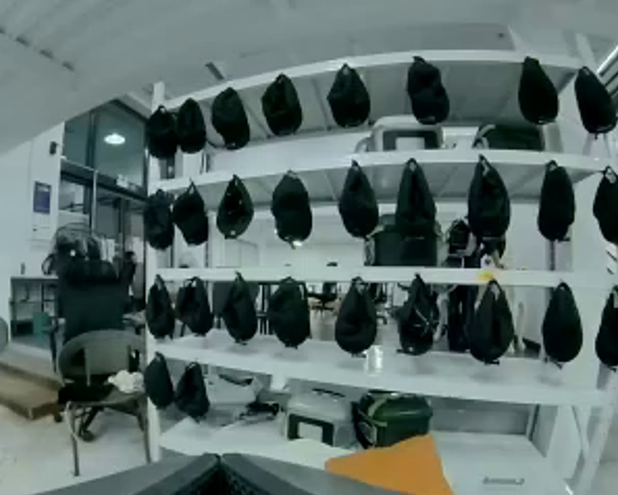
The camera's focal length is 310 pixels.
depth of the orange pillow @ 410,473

0.81 meters

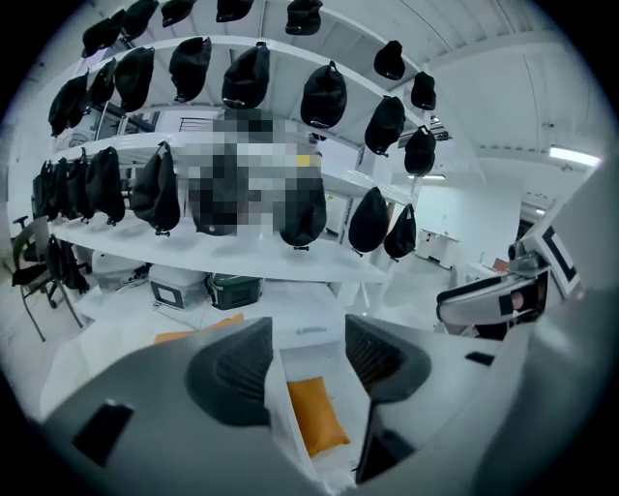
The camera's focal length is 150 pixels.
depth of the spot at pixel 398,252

0.65 meters

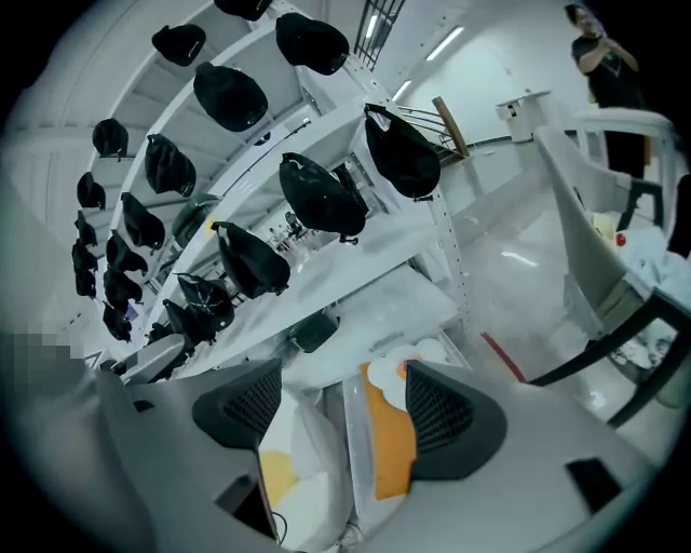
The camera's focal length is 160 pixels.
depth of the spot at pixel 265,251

0.42 meters

